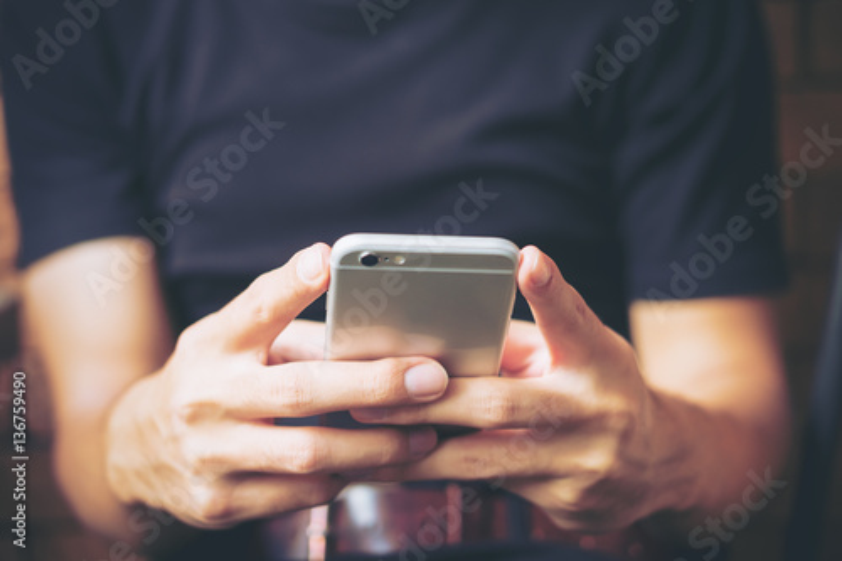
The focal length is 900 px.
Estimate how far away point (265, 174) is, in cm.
47.1
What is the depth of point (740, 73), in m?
0.491
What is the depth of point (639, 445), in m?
0.392
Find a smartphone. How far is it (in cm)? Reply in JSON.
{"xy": [421, 299], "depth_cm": 32.8}
